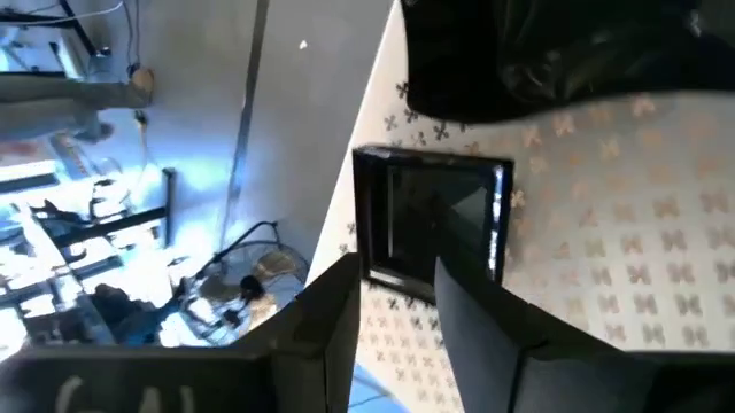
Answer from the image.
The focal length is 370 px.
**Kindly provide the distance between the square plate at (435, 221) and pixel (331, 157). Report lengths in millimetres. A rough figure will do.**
1478 mm

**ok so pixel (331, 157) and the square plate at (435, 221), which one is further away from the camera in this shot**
pixel (331, 157)

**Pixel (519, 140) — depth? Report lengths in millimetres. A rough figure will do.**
136 mm

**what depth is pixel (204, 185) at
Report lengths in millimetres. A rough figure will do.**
2321 mm

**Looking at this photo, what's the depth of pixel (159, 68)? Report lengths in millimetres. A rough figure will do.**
2248 mm

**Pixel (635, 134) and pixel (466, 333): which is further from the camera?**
pixel (635, 134)

